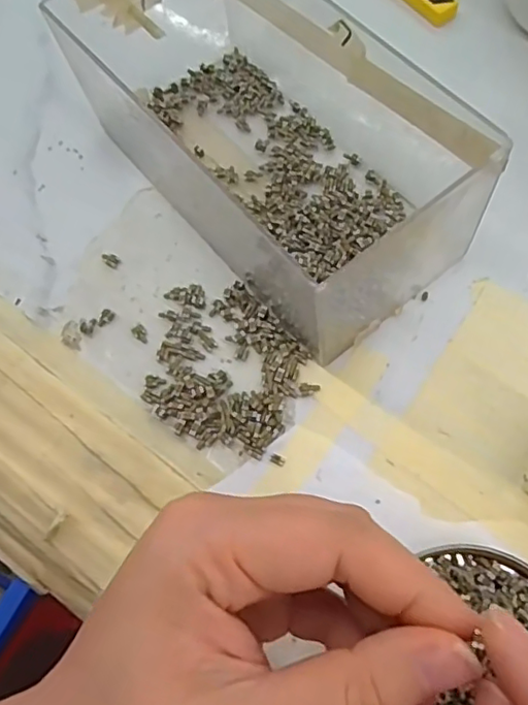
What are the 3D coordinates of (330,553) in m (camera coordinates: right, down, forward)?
(0.016, 0.049, 0.149)

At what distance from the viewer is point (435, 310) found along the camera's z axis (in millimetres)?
261

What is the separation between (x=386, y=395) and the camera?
249 mm

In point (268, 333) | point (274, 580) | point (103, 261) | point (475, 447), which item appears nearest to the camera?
point (274, 580)

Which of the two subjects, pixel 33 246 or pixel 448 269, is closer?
pixel 448 269

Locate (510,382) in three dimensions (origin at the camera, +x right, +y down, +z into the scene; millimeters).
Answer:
(100, 12, 244)

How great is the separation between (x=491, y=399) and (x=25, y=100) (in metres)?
0.283

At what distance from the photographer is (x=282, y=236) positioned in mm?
271

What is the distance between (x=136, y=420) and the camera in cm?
25.5

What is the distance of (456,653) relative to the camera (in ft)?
0.457

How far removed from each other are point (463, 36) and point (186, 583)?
30.6cm

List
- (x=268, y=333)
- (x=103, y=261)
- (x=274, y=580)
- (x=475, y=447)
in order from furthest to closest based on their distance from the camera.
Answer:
(x=103, y=261)
(x=268, y=333)
(x=475, y=447)
(x=274, y=580)

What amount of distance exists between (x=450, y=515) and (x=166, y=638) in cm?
12.2

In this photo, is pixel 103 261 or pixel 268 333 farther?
pixel 103 261

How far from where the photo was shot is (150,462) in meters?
0.245

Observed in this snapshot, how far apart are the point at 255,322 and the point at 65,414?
0.086 metres

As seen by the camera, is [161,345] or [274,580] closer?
[274,580]

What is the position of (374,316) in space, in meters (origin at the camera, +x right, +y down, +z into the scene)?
(0.046, -0.015, 0.254)

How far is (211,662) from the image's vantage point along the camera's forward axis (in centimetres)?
14.8

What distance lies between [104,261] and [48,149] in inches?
3.08

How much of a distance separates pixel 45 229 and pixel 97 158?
0.153 ft

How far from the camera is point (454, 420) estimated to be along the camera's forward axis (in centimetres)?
24.1

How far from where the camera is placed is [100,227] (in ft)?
0.975
